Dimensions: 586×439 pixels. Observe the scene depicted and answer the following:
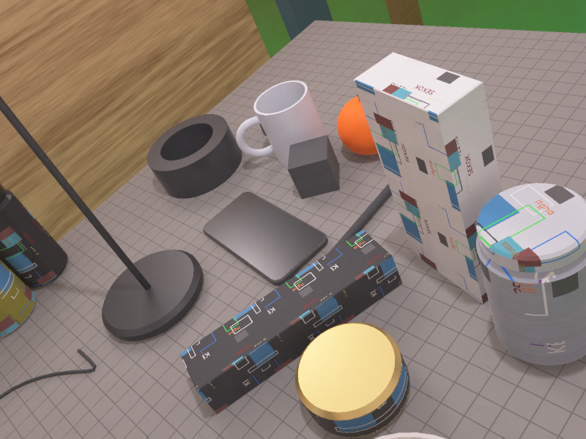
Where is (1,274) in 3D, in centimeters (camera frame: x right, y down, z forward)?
(-33.0, 6.3, 66.4)

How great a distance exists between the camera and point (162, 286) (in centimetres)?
61.8

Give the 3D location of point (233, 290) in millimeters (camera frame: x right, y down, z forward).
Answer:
(-61, 73, 602)

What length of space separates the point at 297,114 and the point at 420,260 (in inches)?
9.30

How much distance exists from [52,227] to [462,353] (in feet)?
2.470

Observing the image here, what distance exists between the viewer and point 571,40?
0.698 m

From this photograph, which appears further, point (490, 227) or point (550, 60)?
point (550, 60)

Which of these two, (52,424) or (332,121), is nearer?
(52,424)

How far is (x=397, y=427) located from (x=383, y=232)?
0.207m

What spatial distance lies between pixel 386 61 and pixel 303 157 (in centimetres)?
22.8

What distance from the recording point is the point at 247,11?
1.133 metres

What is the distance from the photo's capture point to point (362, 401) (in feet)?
1.375

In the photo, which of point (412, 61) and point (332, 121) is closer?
point (412, 61)

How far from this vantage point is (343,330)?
47.0 cm

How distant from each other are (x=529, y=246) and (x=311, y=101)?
1.272ft

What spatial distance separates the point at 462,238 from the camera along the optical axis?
1.437 feet

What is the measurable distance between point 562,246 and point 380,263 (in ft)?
0.581

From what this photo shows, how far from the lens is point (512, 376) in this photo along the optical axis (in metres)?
0.429

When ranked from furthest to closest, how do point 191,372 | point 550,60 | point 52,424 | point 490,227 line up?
point 550,60 → point 52,424 → point 191,372 → point 490,227

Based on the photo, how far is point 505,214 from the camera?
0.383m

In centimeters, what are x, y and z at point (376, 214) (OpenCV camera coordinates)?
(8.6, -0.5, 60.5)

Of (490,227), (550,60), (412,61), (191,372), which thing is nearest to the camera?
(490,227)

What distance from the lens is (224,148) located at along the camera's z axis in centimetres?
73.8
